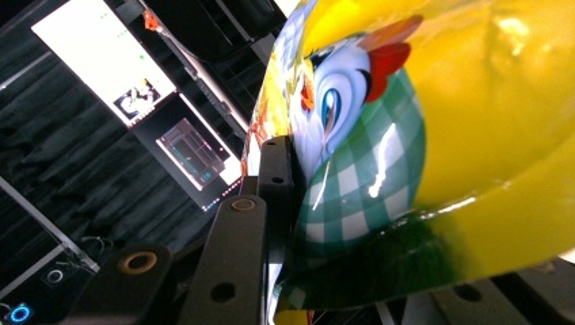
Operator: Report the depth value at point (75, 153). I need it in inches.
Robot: I'd estimate 80.3 in.
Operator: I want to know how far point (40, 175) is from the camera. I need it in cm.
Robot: The depth is 199.8 cm.
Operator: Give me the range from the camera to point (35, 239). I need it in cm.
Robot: It's about 195.6 cm away.
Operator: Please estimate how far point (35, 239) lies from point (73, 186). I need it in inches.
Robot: Estimated: 16.0 in.
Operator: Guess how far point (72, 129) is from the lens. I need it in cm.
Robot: Close to 202.9 cm.
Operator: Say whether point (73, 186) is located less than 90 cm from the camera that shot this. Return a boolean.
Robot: False
